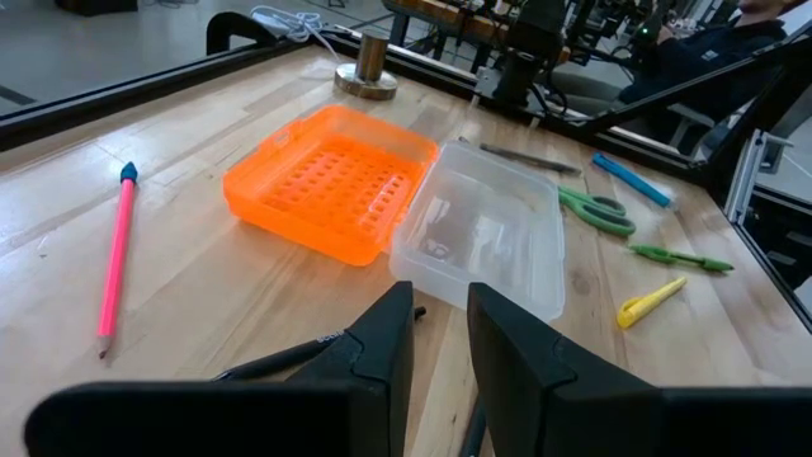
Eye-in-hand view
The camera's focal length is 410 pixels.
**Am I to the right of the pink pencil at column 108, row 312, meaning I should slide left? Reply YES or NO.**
YES

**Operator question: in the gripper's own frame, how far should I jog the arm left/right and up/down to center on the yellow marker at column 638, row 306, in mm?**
right 191 and down 129

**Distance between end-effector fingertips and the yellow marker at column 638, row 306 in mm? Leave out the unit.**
319

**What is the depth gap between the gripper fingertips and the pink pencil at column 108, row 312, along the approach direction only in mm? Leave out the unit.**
100

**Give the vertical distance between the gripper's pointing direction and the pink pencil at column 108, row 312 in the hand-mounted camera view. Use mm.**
down 64

